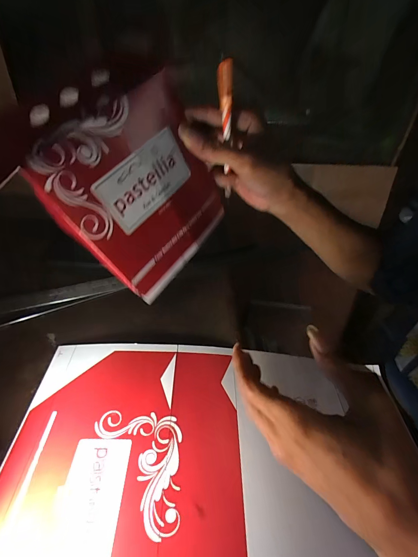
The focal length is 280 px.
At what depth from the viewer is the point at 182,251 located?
278 millimetres

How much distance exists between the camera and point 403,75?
67.2 centimetres

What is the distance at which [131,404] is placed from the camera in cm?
28.2

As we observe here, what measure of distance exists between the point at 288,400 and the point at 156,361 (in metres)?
0.169

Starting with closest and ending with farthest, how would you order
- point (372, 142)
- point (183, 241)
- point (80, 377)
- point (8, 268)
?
point (183, 241), point (80, 377), point (8, 268), point (372, 142)

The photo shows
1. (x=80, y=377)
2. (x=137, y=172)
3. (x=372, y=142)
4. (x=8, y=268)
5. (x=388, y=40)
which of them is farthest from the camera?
(x=372, y=142)

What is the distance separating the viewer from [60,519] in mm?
215

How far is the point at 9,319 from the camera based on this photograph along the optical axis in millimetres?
371

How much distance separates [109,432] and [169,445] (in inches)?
2.25

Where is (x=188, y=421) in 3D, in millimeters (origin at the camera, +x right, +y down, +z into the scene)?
(-19, 138, 273)

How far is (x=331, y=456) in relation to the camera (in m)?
0.171

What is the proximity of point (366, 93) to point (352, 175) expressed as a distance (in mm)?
208

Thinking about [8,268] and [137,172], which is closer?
[137,172]

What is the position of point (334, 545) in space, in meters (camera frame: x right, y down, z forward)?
(0.096, 0.205, 0.216)

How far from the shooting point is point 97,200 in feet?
0.710

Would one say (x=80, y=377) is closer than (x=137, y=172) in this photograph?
No

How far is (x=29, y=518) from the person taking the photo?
217mm

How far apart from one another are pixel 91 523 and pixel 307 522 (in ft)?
0.549

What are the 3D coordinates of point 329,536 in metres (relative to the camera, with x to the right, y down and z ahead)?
(0.094, 0.201, 0.219)

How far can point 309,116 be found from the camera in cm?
68.0

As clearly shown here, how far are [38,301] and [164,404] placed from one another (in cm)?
24.2

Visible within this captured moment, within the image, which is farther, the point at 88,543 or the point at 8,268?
the point at 8,268

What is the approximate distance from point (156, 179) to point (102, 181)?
0.047 metres
